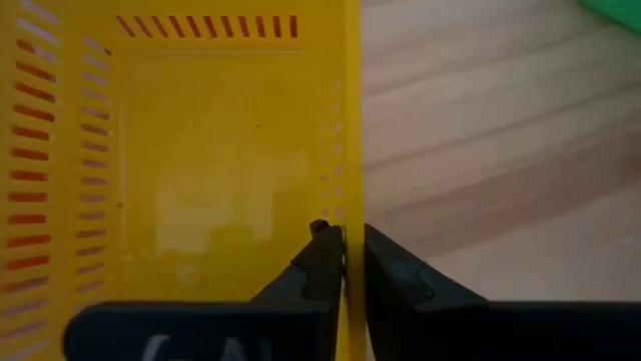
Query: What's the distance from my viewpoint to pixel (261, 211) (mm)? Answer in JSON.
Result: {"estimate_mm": 163}
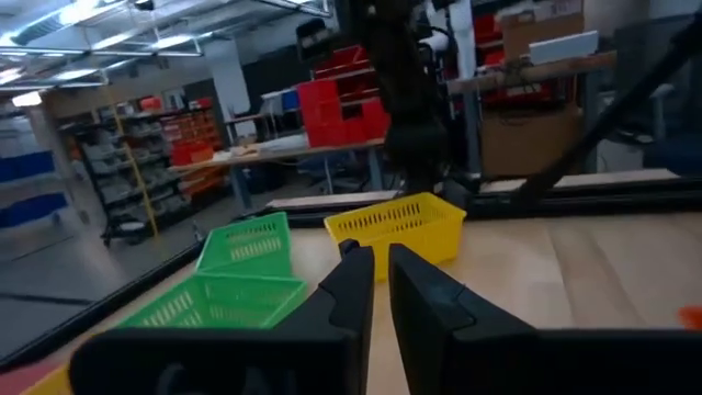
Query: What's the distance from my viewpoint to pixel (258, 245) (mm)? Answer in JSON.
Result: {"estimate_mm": 532}
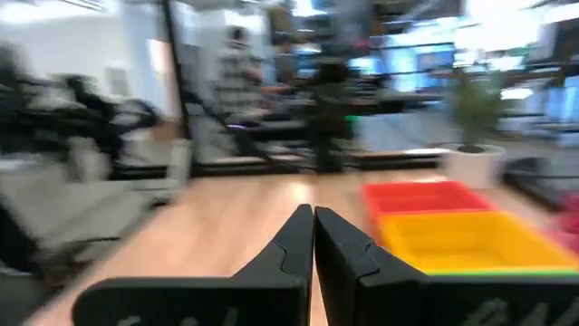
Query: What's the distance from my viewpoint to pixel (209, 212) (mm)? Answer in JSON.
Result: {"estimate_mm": 588}
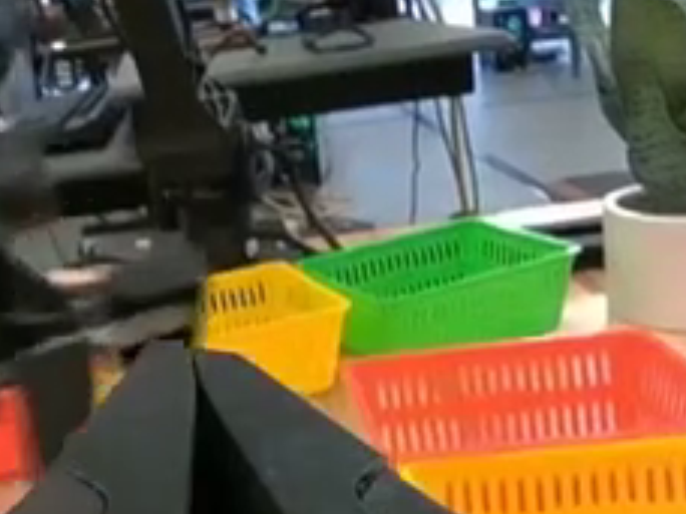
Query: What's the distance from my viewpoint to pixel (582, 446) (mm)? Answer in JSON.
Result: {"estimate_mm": 418}
